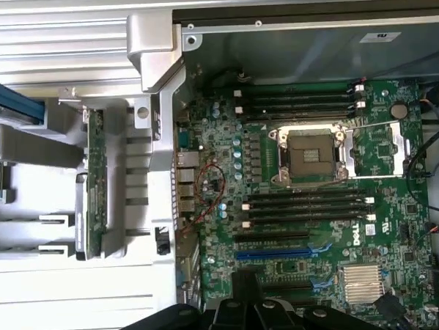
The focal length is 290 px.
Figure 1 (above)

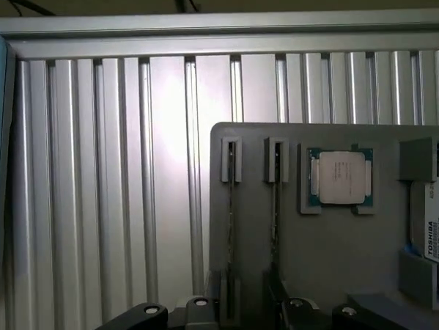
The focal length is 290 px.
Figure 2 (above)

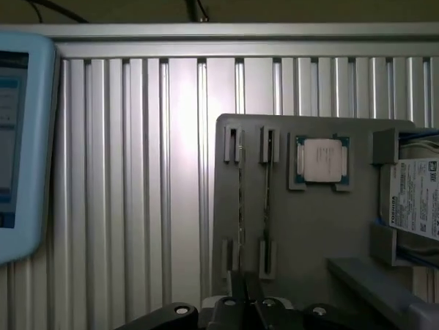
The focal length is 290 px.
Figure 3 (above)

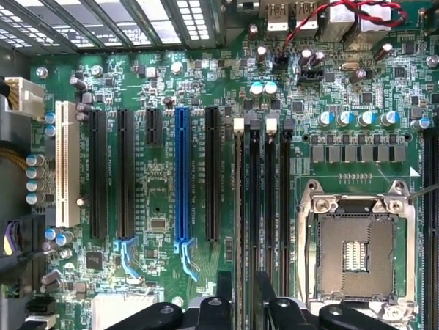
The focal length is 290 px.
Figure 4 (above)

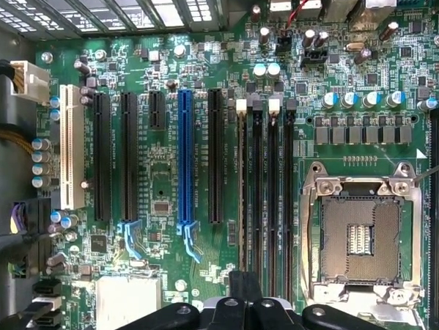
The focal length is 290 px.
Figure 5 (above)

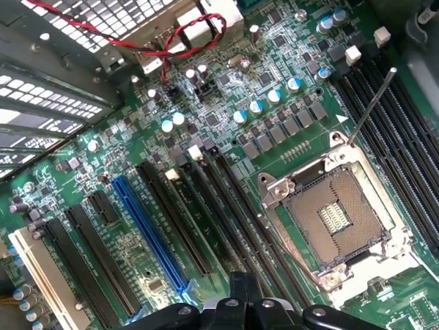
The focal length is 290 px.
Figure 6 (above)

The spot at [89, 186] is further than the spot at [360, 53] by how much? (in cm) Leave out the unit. 4
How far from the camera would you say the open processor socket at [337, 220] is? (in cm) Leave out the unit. 20
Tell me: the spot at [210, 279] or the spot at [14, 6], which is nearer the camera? spot at [14, 6]
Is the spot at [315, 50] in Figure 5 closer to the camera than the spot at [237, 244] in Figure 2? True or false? true
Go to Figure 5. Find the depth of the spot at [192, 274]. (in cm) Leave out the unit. 20
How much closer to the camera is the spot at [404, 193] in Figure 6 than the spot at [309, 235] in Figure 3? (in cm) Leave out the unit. 10
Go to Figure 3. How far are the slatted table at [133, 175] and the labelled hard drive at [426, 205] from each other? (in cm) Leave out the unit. 26
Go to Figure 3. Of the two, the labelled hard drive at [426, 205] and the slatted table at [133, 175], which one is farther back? slatted table
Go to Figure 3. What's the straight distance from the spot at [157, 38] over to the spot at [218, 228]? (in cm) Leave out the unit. 21
